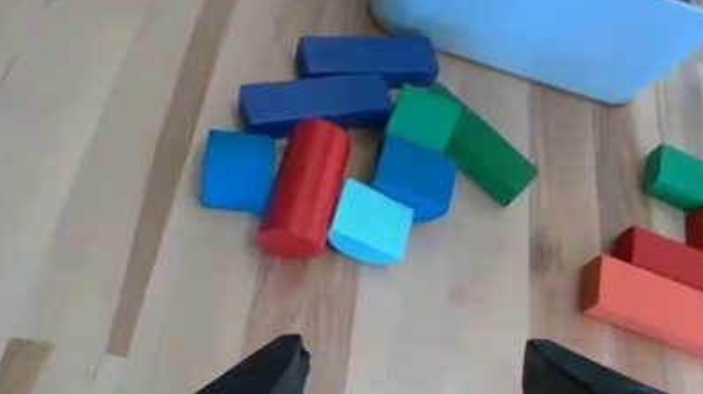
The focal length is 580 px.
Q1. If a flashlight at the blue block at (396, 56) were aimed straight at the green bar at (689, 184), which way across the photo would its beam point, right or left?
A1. right

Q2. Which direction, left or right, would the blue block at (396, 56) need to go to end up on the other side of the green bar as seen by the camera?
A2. right

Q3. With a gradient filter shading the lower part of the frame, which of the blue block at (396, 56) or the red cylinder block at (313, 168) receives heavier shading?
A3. the red cylinder block

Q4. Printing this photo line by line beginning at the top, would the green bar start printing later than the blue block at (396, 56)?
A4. yes

